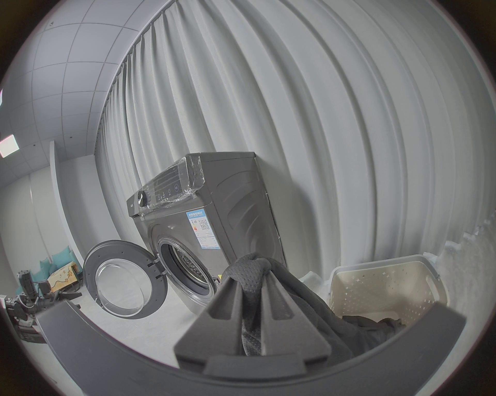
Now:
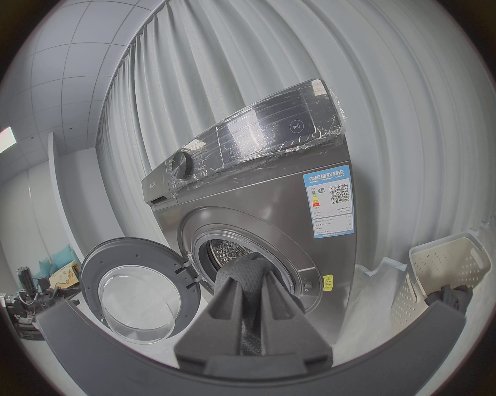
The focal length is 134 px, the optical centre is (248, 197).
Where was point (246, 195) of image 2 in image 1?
[169, 219]
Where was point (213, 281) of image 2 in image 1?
[174, 274]
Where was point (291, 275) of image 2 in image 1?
[205, 274]
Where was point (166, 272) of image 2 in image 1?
[142, 265]
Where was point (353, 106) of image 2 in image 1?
[291, 131]
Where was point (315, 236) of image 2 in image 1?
[202, 247]
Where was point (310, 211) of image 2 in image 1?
[194, 232]
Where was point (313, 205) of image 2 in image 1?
[194, 229]
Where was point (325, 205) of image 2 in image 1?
[199, 230]
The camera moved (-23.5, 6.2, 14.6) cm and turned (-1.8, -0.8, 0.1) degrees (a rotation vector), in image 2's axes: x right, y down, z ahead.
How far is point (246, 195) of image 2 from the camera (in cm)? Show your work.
In image 1: (169, 219)
Lens distortion: too large to triangulate
Depth ≈ 23.6 cm
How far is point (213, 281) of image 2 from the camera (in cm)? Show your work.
In image 1: (174, 274)
Lens distortion: too large to triangulate
Depth ≈ 43.6 cm
